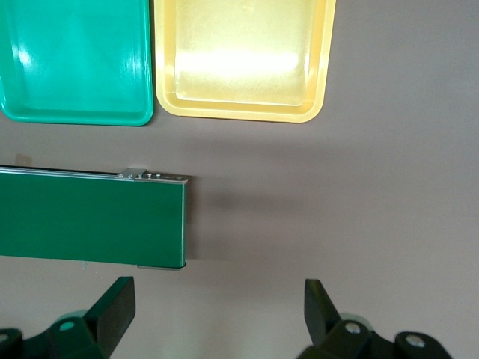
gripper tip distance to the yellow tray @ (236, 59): 0.398 meters.
